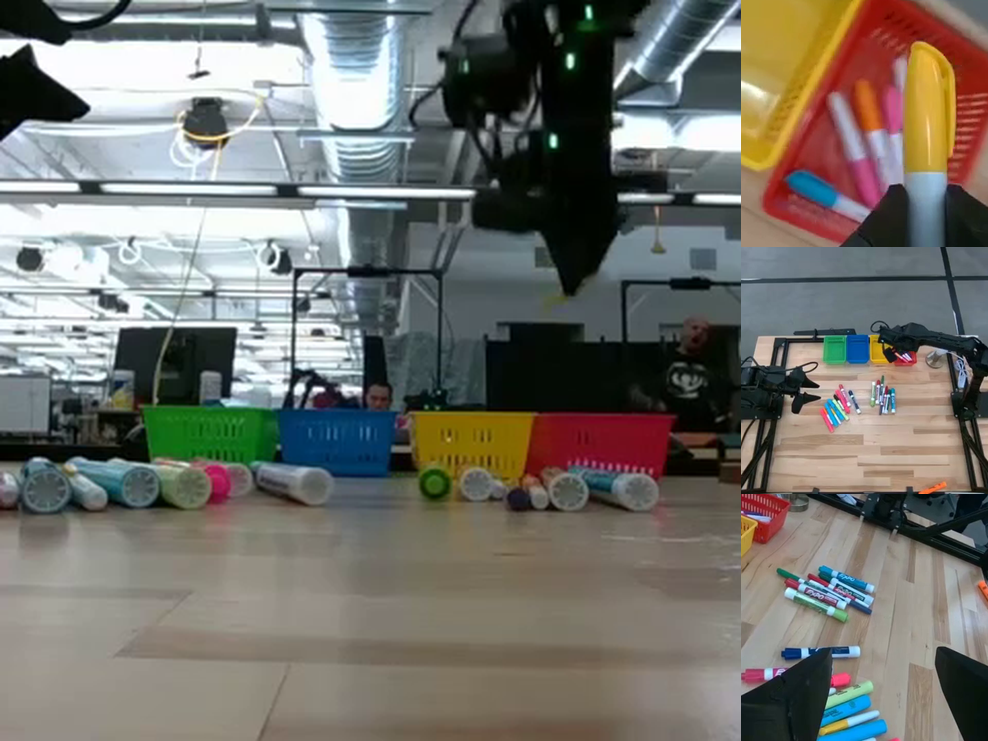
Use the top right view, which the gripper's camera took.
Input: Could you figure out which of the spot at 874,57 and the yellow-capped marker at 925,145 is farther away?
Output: The spot at 874,57.
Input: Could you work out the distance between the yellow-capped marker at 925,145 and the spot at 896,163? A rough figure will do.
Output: Roughly 0.17 metres.
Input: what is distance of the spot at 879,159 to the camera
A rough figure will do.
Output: Roughly 0.27 metres.
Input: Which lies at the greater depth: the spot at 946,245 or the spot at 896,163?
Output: The spot at 896,163.
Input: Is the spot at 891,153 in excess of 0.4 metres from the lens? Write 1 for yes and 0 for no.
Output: 0
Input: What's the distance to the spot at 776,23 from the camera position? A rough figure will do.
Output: Roughly 0.26 metres.
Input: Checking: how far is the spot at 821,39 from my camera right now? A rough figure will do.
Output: Roughly 0.25 metres.
